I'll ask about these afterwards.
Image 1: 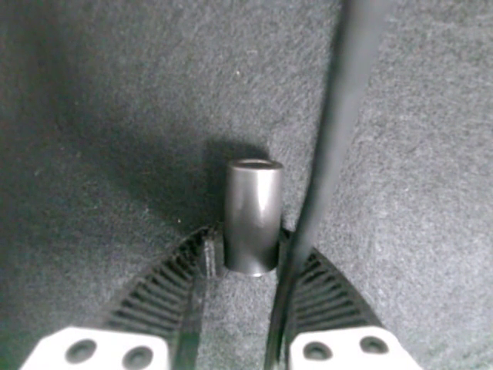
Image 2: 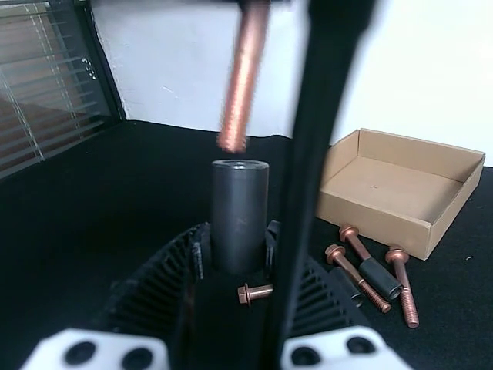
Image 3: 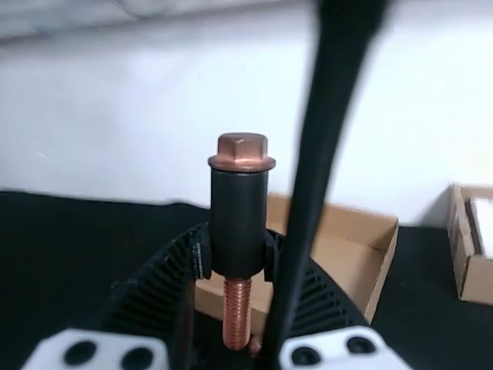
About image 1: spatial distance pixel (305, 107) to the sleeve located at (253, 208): 0.07 m
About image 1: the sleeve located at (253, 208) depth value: 0.13 m
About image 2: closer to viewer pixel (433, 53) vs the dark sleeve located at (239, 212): the dark sleeve located at (239, 212)
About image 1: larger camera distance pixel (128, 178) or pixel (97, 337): pixel (128, 178)
